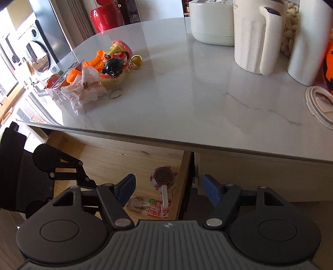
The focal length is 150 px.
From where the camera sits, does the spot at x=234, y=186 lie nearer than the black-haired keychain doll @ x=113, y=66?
Yes.
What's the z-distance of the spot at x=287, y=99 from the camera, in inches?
From where the picture was taken, the spot at x=287, y=99 is about 6.5 inches away.
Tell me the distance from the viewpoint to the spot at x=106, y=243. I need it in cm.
The estimated depth of the spot at x=106, y=243 from the camera is 4.3 centimeters.
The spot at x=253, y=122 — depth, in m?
In camera coordinates, the spot at x=253, y=122 has a depth of 0.151 meters.
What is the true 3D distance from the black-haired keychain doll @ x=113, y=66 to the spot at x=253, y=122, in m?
The spot at x=253, y=122 lies at a distance from the black-haired keychain doll @ x=113, y=66 of about 0.208 meters.
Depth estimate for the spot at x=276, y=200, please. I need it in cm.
The distance from the camera to the spot at x=276, y=200 is 6.6 centimeters.
